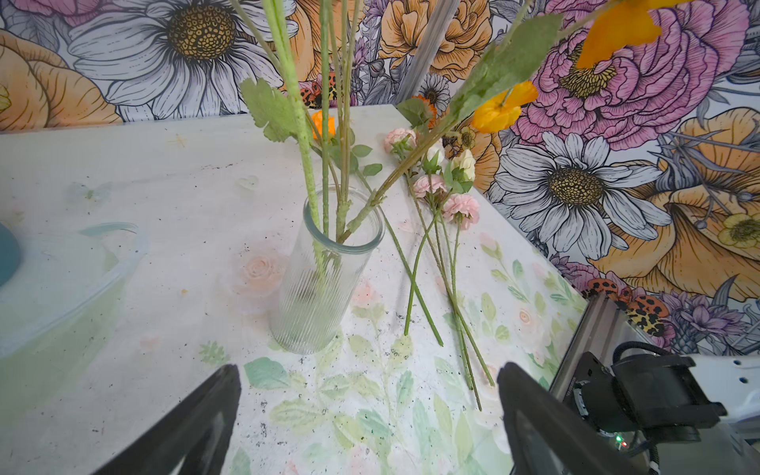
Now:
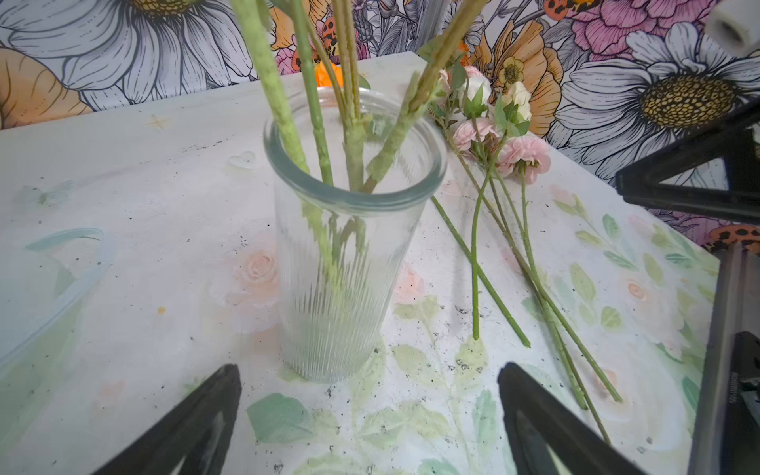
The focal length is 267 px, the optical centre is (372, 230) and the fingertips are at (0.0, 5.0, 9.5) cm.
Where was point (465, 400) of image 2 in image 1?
[393, 376]
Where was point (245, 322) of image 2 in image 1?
[245, 307]
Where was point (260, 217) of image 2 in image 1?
[259, 230]
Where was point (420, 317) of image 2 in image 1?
[370, 318]
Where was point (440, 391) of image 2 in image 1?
[377, 368]
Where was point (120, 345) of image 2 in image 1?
[155, 313]
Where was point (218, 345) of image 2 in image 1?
[225, 320]
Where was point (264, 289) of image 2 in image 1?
[260, 285]
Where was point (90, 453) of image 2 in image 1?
[135, 381]
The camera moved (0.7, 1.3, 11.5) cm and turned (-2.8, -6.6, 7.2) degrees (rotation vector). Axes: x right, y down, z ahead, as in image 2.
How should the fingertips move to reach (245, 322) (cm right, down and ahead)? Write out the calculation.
In image 1: (245, 307)
Lens distortion: small
With the camera's turn undone = (245, 307) rotated by (2.8, 6.6, -7.2) degrees = (291, 303)
Parallax in x = 291 - 245 = 46 px
Pixels from centre = 291 - 372 = -81 px
Depth = (focal length * move right - pixels from centre * move ahead) / parallax = (267 * 0.7 - (-81) * 11.5) / 46 = (186.9 - (-931.5)) / 46 = 1118.4 / 46 = 24.3 cm
Right of the camera ≈ -11.5 cm
Down from the camera ≈ 7.9 cm
From the fingertips = (right, down, depth) - fingertips = (-11.5, 7.9, 24.3) - (0.0, 5.0, 9.5) = (-11.5, 2.9, 14.8) cm
Between the fingers? no
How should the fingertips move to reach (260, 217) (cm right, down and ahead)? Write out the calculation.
In image 1: (259, 230)
Lens distortion: small
With the camera's turn undone = (259, 230) rotated by (2.8, 6.6, -7.2) degrees = (294, 229)
Parallax in x = 294 - 260 = 34 px
Pixels from centre = 294 - 372 = -78 px
Depth = (focal length * move right - pixels from centre * move ahead) / parallax = (267 * 0.7 - (-78) * 11.5) / 34 = (186.9 - (-897)) / 34 = 1083.9 / 34 = 31.9 cm
Right of the camera ≈ -13.2 cm
Down from the camera ≈ -1.4 cm
From the fingertips = (right, down, depth) - fingertips = (-13.2, -1.4, 31.9) - (0.0, 5.0, 9.5) = (-13.2, -6.4, 22.4) cm
Between the fingers? no
